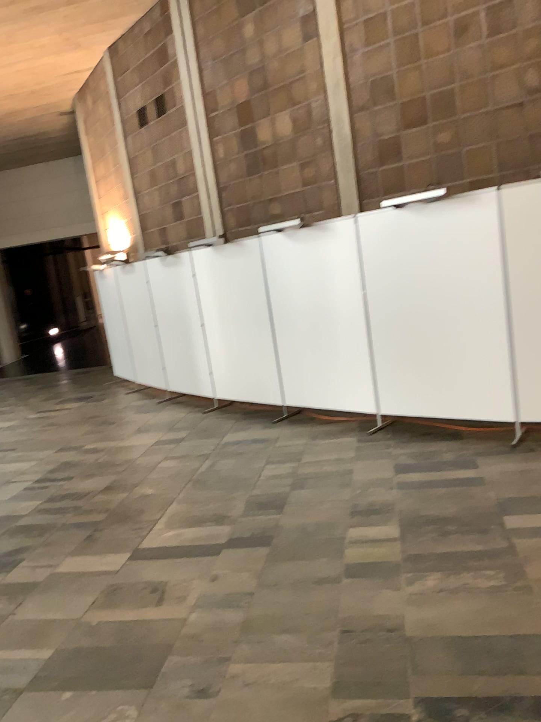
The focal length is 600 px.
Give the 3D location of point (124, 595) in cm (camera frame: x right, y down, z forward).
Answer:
(-80, 132, 328)

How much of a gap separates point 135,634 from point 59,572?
1000mm

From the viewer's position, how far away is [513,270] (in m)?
4.50

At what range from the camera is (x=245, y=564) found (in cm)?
343

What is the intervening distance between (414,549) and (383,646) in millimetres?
819

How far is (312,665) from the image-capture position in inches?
98.6

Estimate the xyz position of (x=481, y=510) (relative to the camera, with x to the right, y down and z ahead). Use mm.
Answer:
(1293, 956, 3641)

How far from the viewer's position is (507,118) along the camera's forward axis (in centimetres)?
464

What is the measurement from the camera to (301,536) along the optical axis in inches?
144

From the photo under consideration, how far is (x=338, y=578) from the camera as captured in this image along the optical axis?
10.3 ft

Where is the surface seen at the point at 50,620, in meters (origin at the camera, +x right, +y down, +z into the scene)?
(-1.15, 1.40, 3.14)

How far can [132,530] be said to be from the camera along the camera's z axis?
4133 millimetres

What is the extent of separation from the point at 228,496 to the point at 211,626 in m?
1.63

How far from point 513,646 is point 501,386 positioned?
105 inches

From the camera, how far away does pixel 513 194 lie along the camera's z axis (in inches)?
174

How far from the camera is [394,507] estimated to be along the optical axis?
12.6 ft
